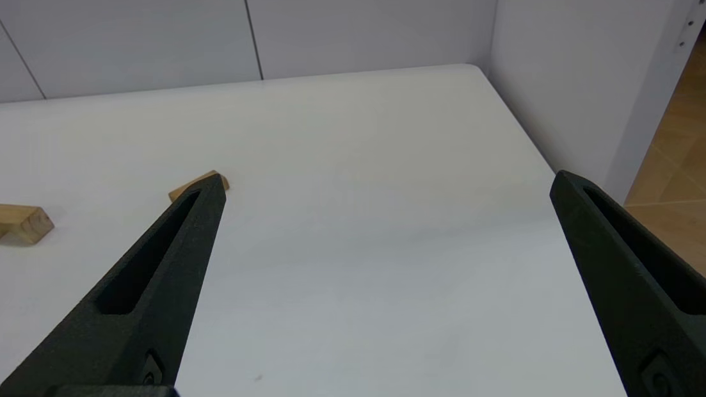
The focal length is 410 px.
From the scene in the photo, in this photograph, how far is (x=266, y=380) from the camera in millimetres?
278

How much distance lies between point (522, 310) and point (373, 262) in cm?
12.3

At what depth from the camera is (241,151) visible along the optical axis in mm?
523

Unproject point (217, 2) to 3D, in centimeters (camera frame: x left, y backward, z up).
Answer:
(20.5, -62.3, 29.6)

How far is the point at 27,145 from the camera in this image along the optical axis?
580 millimetres

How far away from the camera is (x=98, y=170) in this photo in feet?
1.673

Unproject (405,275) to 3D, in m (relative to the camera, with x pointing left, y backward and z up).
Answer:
(-0.044, -0.344, -0.064)

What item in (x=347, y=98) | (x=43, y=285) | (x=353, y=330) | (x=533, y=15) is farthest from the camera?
(x=347, y=98)

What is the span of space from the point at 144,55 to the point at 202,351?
21.80 inches

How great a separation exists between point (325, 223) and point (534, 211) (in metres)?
0.200

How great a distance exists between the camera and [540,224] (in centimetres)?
38.0

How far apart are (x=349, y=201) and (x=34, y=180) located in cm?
39.7

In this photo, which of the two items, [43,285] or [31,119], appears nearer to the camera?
[43,285]

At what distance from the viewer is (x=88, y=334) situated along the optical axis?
0.228 feet

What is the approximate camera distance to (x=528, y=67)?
53.2 cm

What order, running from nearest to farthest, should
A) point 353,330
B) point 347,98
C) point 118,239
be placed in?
point 353,330, point 118,239, point 347,98

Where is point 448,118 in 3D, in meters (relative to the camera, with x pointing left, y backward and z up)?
(-0.127, -0.551, 0.106)

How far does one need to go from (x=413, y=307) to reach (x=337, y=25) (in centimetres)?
49.2

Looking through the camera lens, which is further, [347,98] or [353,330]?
[347,98]

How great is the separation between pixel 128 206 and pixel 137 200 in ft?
0.038

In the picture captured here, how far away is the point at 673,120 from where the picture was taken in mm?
1995

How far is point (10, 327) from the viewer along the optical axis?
1.069ft

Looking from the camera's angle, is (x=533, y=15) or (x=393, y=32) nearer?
(x=533, y=15)
